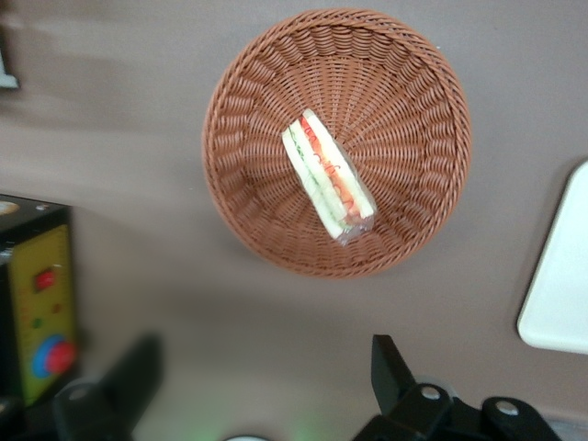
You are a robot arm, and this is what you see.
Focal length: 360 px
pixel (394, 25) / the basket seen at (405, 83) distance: 70 mm
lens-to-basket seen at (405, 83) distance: 399 mm
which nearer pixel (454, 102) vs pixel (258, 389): pixel (454, 102)
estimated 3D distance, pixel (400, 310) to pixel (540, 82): 328 mm
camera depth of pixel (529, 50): 391 mm
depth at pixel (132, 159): 466 mm
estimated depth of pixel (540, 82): 400 mm
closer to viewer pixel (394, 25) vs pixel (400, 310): pixel (394, 25)
